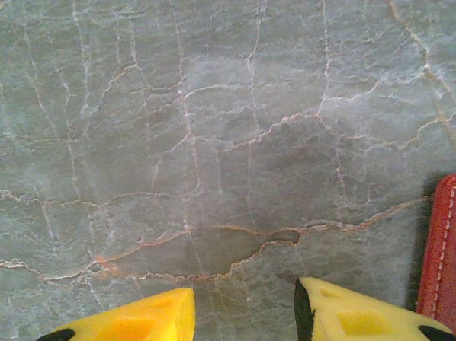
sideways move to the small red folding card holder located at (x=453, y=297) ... Right: 59 millimeters.
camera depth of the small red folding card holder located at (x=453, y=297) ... 84 millimeters.
